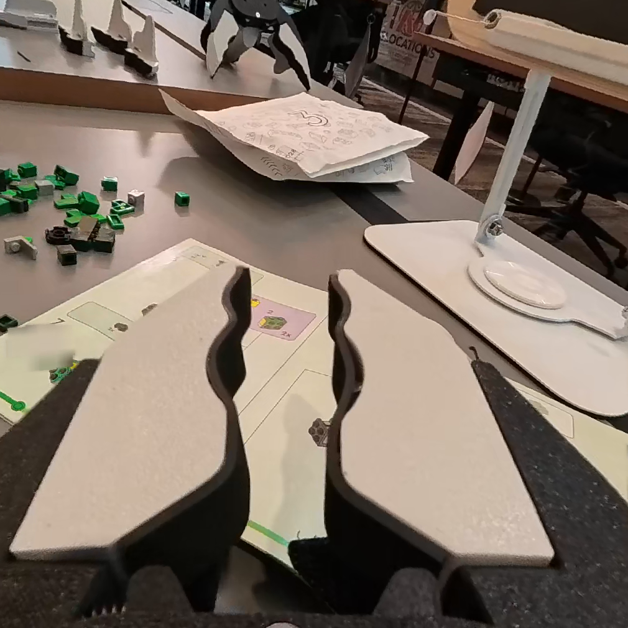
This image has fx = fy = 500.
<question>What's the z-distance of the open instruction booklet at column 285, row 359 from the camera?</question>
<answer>The open instruction booklet at column 285, row 359 sits about 24.7cm away.</answer>
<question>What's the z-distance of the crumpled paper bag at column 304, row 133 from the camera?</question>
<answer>The crumpled paper bag at column 304, row 133 sits about 45.2cm away.</answer>
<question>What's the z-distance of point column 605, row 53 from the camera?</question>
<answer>Point column 605, row 53 sits about 28.9cm away.</answer>
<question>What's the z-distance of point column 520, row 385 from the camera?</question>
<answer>Point column 520, row 385 sits about 29.1cm away.</answer>
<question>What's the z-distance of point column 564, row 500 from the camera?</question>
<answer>Point column 564, row 500 sits about 7.1cm away.</answer>
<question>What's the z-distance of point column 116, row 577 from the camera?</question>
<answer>Point column 116, row 577 sits about 6.1cm away.</answer>
